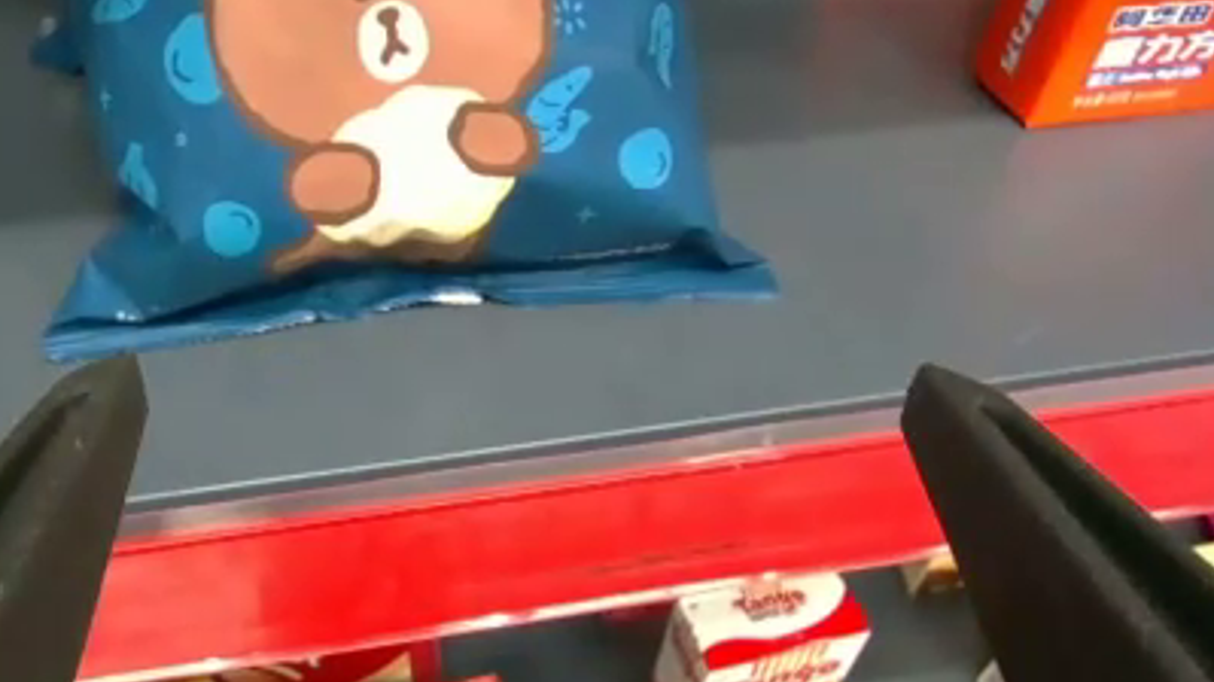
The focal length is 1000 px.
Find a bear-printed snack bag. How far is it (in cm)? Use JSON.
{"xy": [381, 44], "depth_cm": 24.4}
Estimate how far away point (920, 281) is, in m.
0.313
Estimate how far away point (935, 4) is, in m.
0.433
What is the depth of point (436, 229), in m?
0.268
